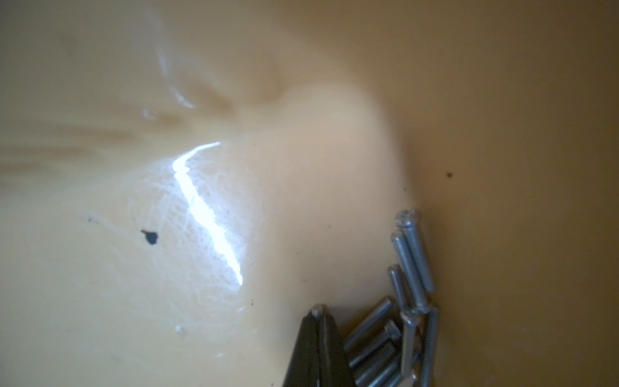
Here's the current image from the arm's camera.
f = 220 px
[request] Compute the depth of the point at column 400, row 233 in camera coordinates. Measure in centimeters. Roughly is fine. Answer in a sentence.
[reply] The point at column 400, row 233 sits 9 cm from the camera.
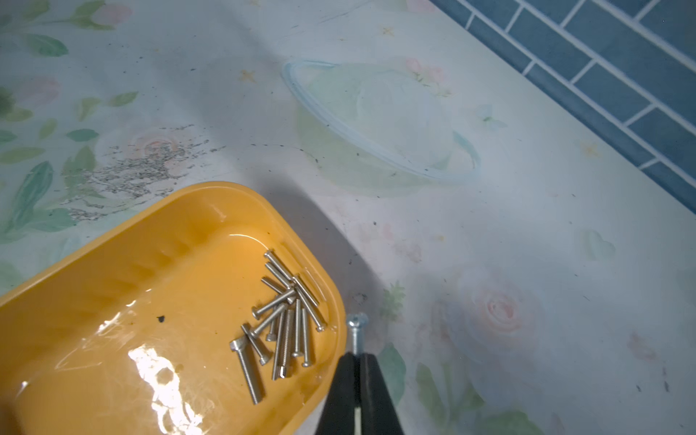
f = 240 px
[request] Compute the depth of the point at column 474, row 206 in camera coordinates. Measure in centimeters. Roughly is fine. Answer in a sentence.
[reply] The point at column 474, row 206 sits 29 cm from the camera.
